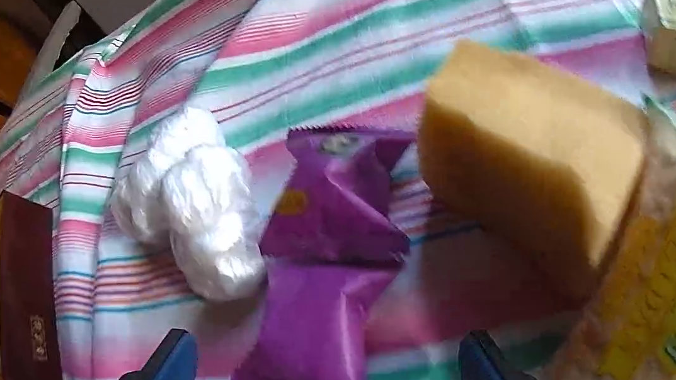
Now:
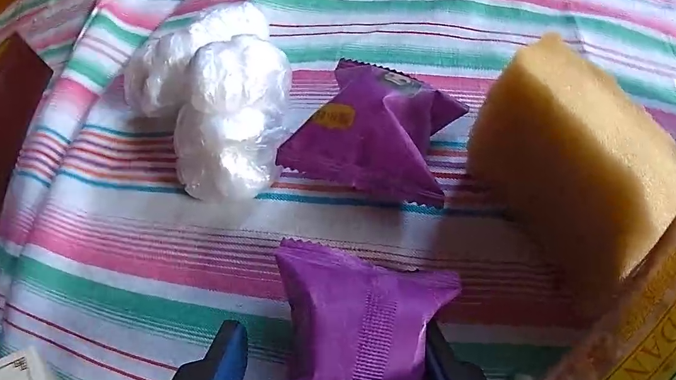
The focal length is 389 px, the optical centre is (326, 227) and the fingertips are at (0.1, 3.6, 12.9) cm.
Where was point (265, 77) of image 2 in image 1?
[227, 181]
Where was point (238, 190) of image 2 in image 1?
[243, 288]
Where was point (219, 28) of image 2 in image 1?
[172, 145]
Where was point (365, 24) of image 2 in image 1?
[300, 76]
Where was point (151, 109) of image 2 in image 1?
[146, 237]
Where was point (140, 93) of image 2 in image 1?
[131, 225]
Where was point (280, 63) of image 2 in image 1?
[235, 163]
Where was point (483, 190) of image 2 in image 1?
[451, 210]
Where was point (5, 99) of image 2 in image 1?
[21, 247]
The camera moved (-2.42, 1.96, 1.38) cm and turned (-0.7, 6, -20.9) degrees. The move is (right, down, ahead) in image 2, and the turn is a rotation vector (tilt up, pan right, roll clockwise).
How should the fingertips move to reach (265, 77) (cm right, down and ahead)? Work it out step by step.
Same point in image 1: (227, 181)
Lens distortion: small
Without the rotation = (227, 181) rotated by (0.7, -6, 20.9) degrees = (208, 134)
Disparity in x = 208 - 265 = -57 px
Pixels from centre = 208 - 326 = -118 px
Depth = (focal length · move right - pixels from centre · move ahead) / disparity = (389 · (-2.42) - (-118) · 1.38) / (-57) = (-941.38 - (-162.84)) / (-57) = -778.54 / (-57) = 13.7 cm
Right of the camera ≈ -2.3 cm
Down from the camera ≈ -5.6 cm
Offset = (right, down, depth) - fingertips = (-2.3, -5.6, 13.7) - (0.1, 3.6, 12.9) = (-2.4, -9.2, 0.8) cm
Between the fingers? no
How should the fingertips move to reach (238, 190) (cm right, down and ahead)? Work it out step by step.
Same point in image 1: (243, 288)
Lens distortion: small
Without the rotation = (243, 288) rotated by (0.7, -6, 20.9) degrees = (184, 243)
Disparity in x = 184 - 238 = -54 px
Pixels from centre = 184 - 326 = -142 px
Depth = (focal length · move right - pixels from centre · move ahead) / disparity = (389 · (-2.42) - (-142) · 1.38) / (-54) = (-941.38 - (-195.96)) / (-54) = -745.42 / (-54) = 13.8 cm
Right of the camera = (x - centre x) · depth / focal length = (238 - 326) · 13.8 / 389 = -3.1 cm
Down from the camera = (y - centre y) · depth / focal length = (190 - 227) · 13.8 / 389 = -1.3 cm
Offset = (right, down, depth) - fingertips = (-3.1, -1.3, 13.8) - (0.1, 3.6, 12.9) = (-3.2, -4.9, 0.9) cm
Between the fingers? no
